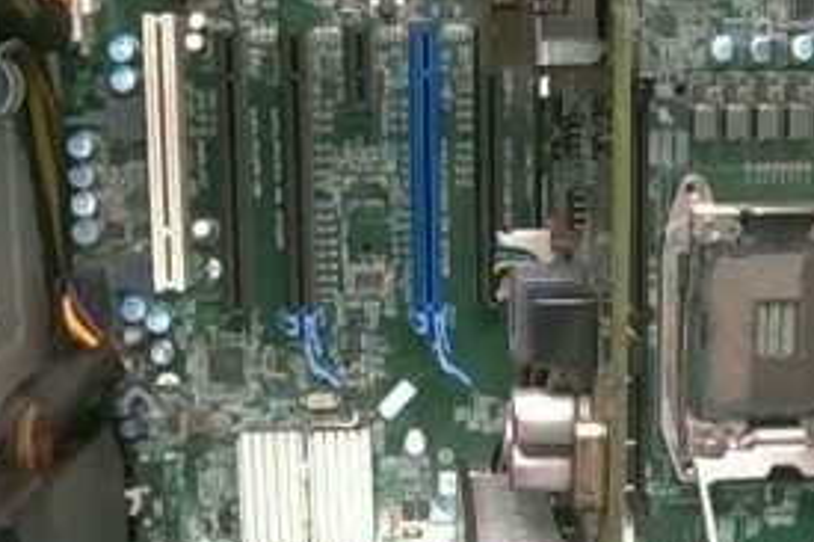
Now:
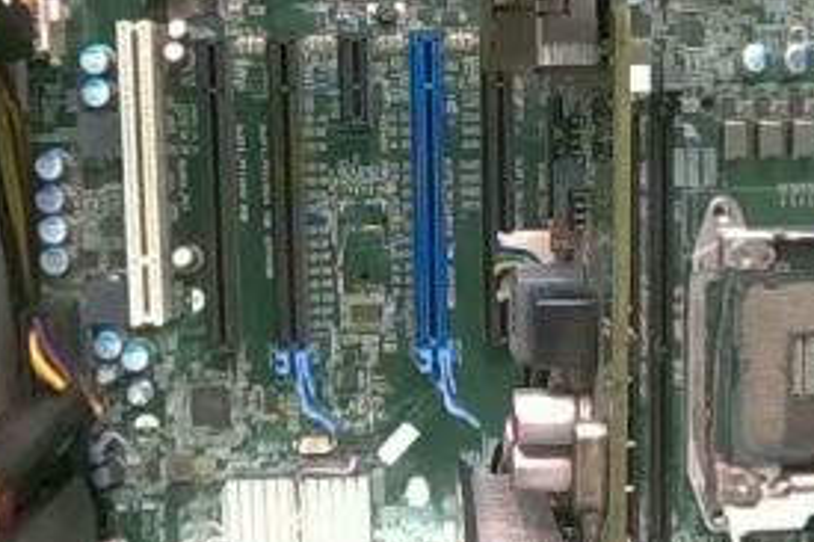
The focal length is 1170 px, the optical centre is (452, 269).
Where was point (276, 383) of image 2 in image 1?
[286, 344]
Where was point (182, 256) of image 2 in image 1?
[201, 228]
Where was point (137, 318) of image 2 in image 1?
[160, 284]
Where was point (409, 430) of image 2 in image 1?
[407, 388]
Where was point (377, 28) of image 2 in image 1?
[379, 20]
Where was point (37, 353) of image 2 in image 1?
[71, 315]
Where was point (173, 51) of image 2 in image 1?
[193, 41]
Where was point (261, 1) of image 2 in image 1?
out of view
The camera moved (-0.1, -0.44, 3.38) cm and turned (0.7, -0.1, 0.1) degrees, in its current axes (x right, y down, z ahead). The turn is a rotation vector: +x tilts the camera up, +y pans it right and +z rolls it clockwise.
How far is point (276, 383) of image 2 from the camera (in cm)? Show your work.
Match in image 1: (286, 344)
Lens distortion: small
Corrected for the turn = (286, 344) rotated by (-0.7, 0.1, -0.1) degrees = (288, 359)
Shift in y = 359 - 383 = -24 px
Pixels from centre = 359 - 269 = 90 px
Depth = (focal length * move down - pixels from centre * move ahead) / shift = (1170 * (-0.44) - 90 * 3.38) / (-24) = (-514.8 - 304.2) / (-24) = -819 / (-24) = 34.1 cm
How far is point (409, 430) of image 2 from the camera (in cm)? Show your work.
Match in image 1: (407, 388)
Lens distortion: small
Corrected for the turn = (407, 388) rotated by (-0.7, 0.1, -0.1) degrees = (409, 403)
Shift in y = 403 - 430 = -27 px
Pixels from centre = 403 - 269 = 134 px
Depth = (focal length * move down - pixels from centre * move ahead) / shift = (1170 * (-0.44) - 134 * 3.38) / (-27) = (-514.8 - 452.92) / (-27) = -967.72 / (-27) = 35.8 cm
